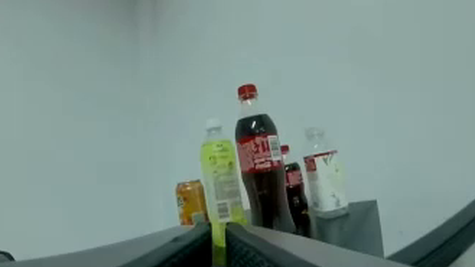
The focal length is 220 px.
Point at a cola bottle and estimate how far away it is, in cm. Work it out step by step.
Pixel: (256, 132)
Edges: (239, 164), (280, 156)
Apparent span = √((280 - 239)² + (164 - 156)²) = 42 px
Physical span ≈ 5.7 cm
Depth = focal length · physical span / apparent span = 220 · 5.7 / 42 = 29.9 cm
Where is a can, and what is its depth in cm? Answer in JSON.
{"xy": [191, 198], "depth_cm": 44.7}
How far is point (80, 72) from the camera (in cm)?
101.3
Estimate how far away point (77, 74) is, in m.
1.001
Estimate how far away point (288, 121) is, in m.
0.627
